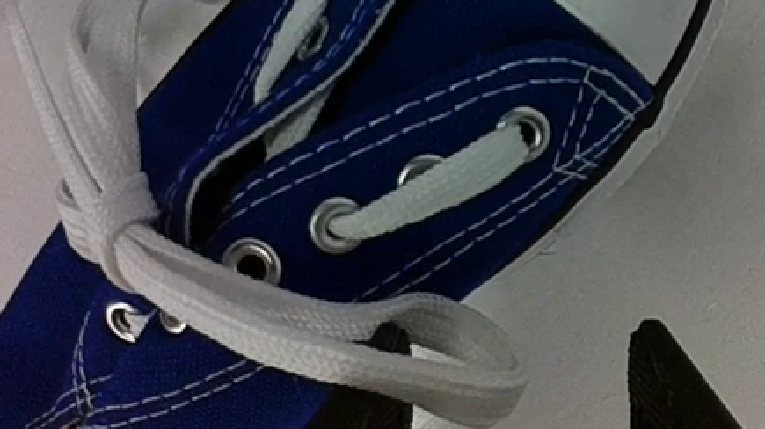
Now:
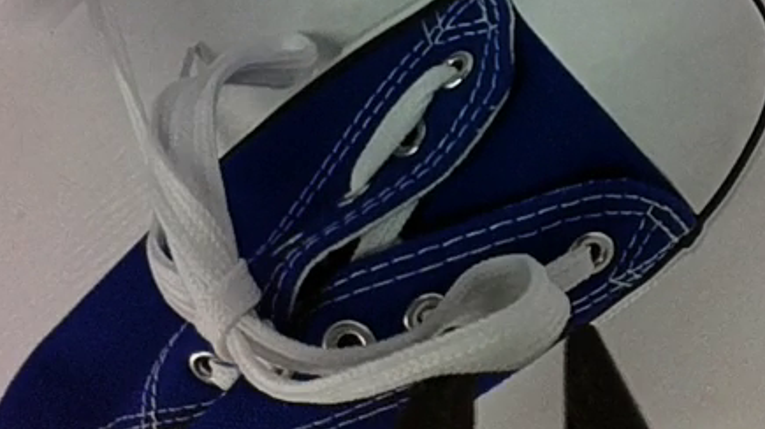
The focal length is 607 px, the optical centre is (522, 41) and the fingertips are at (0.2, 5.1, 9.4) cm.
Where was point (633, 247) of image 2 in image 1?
[575, 125]
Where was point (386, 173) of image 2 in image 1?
[287, 76]
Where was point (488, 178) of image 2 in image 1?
[395, 64]
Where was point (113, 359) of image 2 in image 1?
[53, 337]
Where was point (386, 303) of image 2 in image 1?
[287, 213]
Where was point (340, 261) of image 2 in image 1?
[239, 173]
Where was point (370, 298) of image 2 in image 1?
[269, 209]
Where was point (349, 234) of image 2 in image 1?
[240, 139]
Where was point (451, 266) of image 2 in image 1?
[355, 162]
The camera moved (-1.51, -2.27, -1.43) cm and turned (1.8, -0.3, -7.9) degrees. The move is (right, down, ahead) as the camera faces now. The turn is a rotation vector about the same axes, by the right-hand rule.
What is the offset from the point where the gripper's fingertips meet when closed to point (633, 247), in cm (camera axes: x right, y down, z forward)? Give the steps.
Same point in image 1: (575, 125)
Lens distortion: too large to triangulate
Depth ≈ 11.5 cm
Right of the camera ≈ 2.2 cm
Down from the camera ≈ 4.1 cm
Offset = (right, down, depth) - fingertips = (2.2, 4.1, 11.5) - (0.2, 5.1, 9.4) = (2.0, -1.0, 2.1) cm
Would closing now pinch that exact spot? no
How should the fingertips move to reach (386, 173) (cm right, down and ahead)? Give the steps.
Same point in image 1: (287, 76)
Lens distortion: small
Corrected for the turn = (287, 76) rotated by (-1.8, 0.3, 7.9) degrees = (286, 63)
Shift in y = 63 - 173 = -110 px
Pixels from centre = 63 - 41 = 22 px
Depth = (focal length × move down - pixels from centre × move ahead) / shift = (607 × (-2.27) - 22 × (-1.43)) / (-110) = (-1377.89 - (-31.46)) / (-110) = -1346.43 / (-110) = 12.2 cm
Right of the camera ≈ -2.9 cm
Down from the camera ≈ 2.8 cm
Offset = (right, down, depth) - fingertips = (-2.9, 2.8, 12.2) - (0.2, 5.1, 9.4) = (-3.1, -2.3, 2.8) cm
Would closing now pinch that exact spot? no
